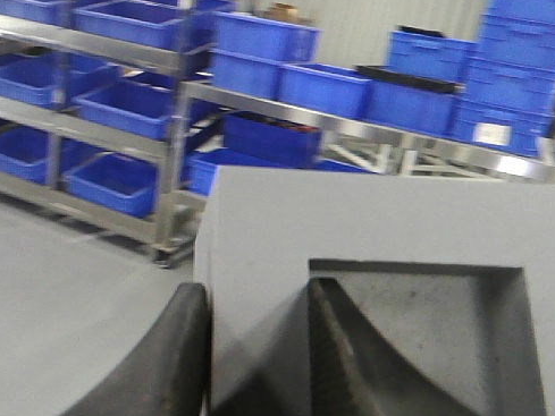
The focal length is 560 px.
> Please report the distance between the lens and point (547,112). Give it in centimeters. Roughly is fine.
Around 189 cm.
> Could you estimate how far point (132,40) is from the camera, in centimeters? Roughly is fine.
Somewhere near 242 cm.
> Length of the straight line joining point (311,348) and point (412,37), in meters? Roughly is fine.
Estimated: 2.11 m.
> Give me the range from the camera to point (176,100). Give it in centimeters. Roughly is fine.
The camera is 240 cm from point (176,100).
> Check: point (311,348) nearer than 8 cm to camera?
no
